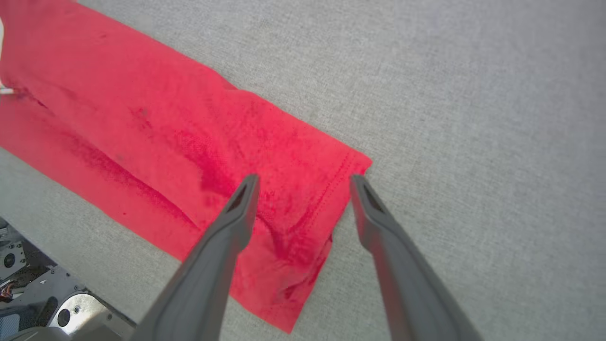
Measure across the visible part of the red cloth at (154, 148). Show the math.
Physical size: about 13.4 cm
Endpoints: (115, 219), (202, 65)
Apparent size = sqrt((202 - 115)^2 + (219 - 65)^2) = 177 px
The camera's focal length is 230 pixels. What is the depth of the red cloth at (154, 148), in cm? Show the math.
Distance from the camera = focal length * physical size / apparent size = 230 * 13.4 / 177 = 17.4 cm
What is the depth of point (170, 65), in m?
0.18
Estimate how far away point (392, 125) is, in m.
0.17
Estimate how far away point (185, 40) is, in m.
0.20
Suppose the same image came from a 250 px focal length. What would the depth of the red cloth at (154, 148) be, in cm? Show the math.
Distance from the camera = focal length * physical size / apparent size = 250 * 13.4 / 177 = 18.9 cm
